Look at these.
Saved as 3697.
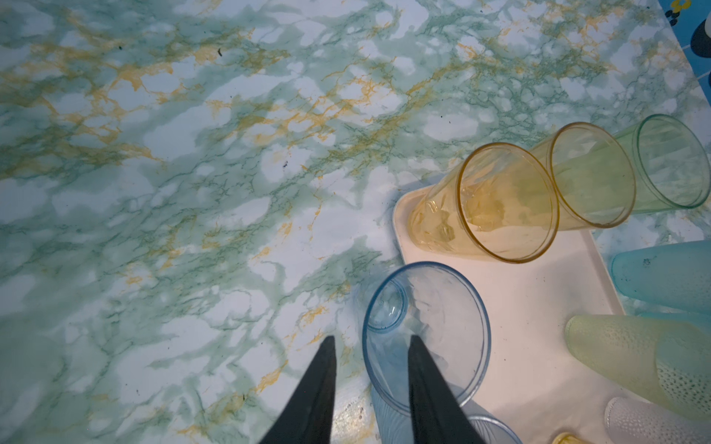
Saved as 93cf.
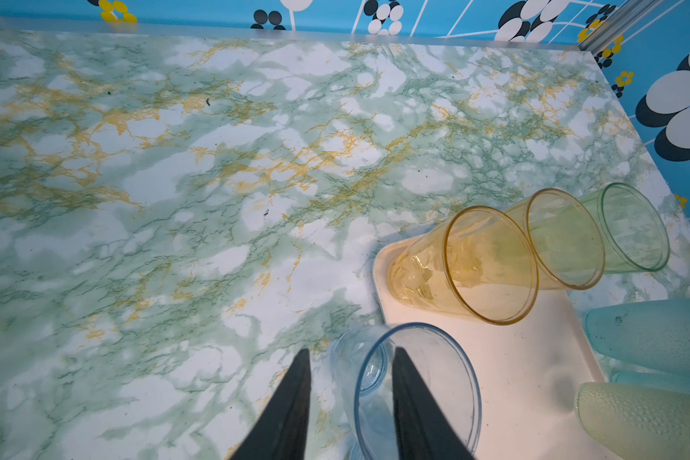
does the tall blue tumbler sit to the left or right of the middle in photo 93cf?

right

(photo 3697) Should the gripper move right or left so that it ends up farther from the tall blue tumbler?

left

